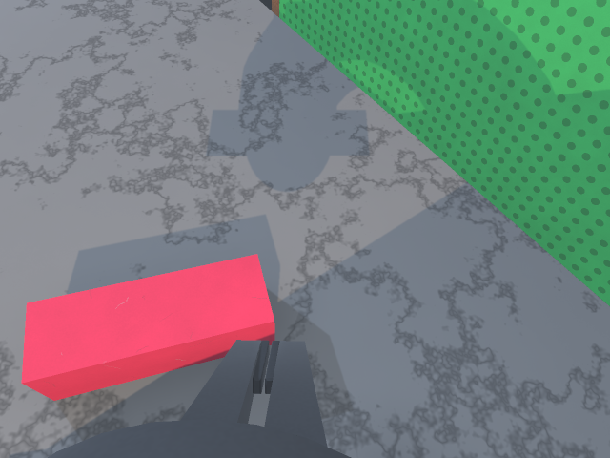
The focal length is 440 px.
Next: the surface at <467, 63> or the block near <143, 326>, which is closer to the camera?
The block near <143, 326>.
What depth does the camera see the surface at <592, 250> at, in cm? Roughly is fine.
Around 48 cm.
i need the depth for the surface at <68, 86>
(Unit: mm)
Around 349 mm.
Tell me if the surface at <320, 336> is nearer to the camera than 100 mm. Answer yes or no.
No.
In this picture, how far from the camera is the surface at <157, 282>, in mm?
Around 222 mm.
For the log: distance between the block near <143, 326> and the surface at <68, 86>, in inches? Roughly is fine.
Around 9 in.
